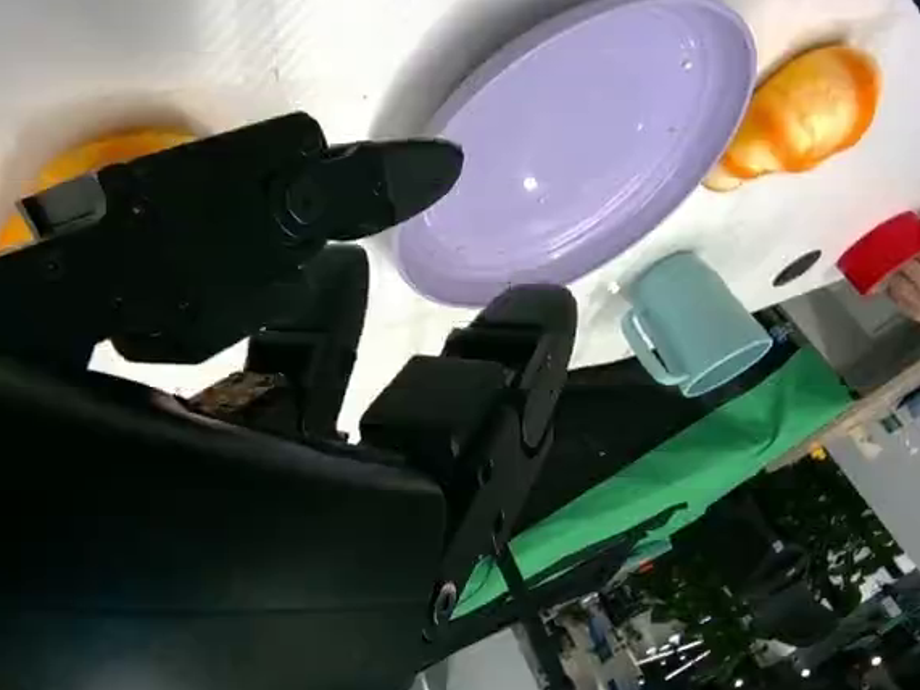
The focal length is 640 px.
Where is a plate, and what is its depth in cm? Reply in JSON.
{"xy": [588, 128], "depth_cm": 31.4}
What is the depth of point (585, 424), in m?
0.94
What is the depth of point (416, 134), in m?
0.27
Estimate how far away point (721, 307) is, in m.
0.47
